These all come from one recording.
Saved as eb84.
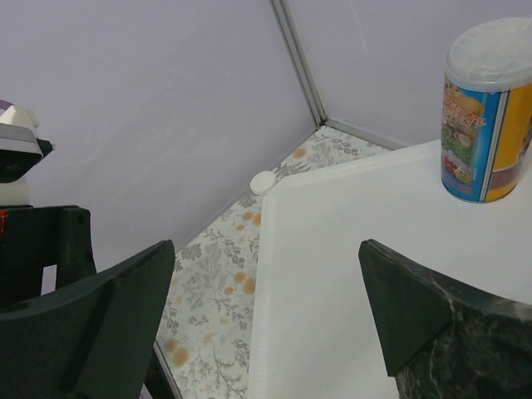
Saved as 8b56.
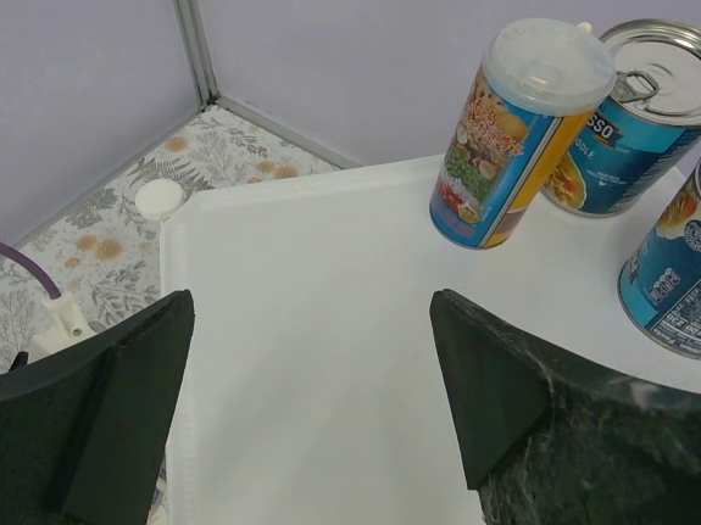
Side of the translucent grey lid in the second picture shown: right.
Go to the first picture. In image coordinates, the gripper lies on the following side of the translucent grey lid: left.
